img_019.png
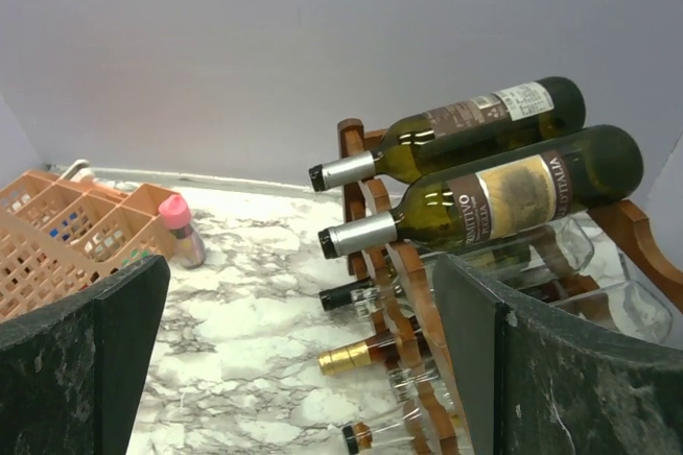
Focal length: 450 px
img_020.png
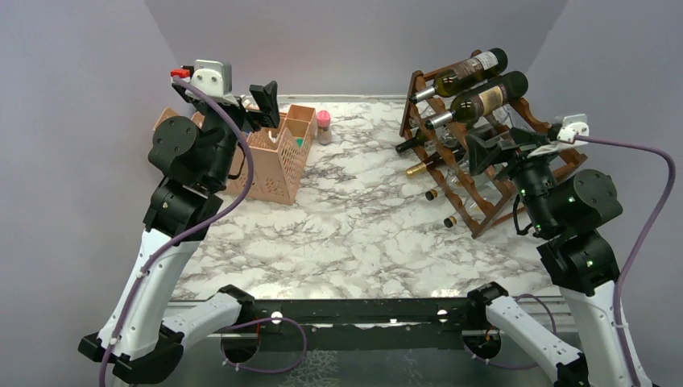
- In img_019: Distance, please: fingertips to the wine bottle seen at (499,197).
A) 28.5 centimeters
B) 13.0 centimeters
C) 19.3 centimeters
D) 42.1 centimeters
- A) 28.5 centimeters
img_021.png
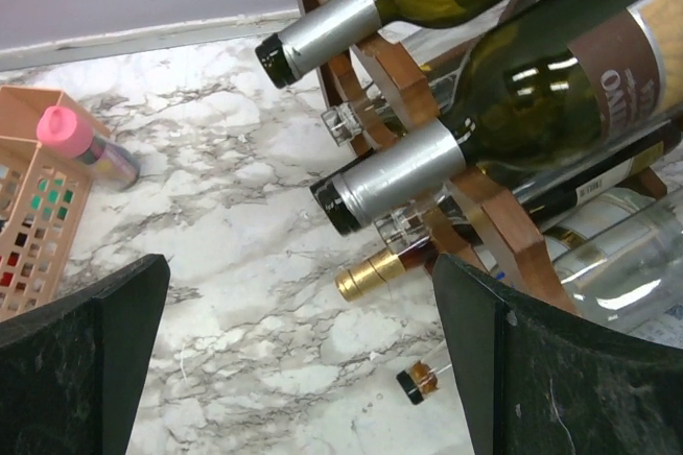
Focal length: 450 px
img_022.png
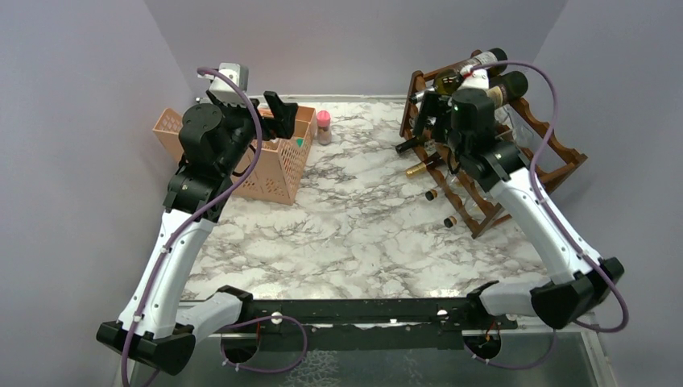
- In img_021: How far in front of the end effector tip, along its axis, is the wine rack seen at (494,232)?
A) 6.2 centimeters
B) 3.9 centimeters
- B) 3.9 centimeters
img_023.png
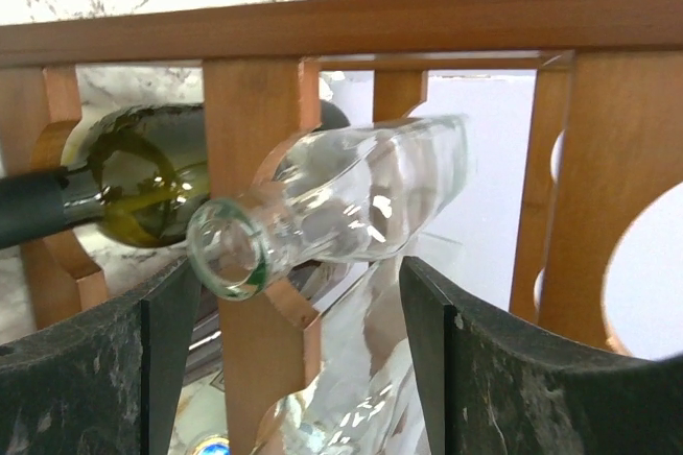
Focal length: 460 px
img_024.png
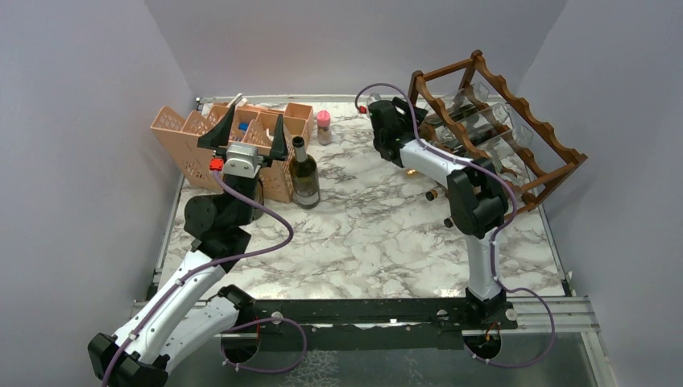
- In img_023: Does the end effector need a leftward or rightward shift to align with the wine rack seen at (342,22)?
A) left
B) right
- B) right
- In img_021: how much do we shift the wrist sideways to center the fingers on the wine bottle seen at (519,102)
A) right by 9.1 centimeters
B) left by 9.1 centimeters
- A) right by 9.1 centimeters
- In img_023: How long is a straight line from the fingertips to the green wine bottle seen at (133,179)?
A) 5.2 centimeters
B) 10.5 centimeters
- B) 10.5 centimeters
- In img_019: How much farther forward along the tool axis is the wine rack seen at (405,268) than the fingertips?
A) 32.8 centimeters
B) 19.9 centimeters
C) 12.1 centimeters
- C) 12.1 centimeters
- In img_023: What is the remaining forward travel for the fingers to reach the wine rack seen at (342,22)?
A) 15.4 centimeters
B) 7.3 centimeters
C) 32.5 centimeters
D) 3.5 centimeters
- D) 3.5 centimeters
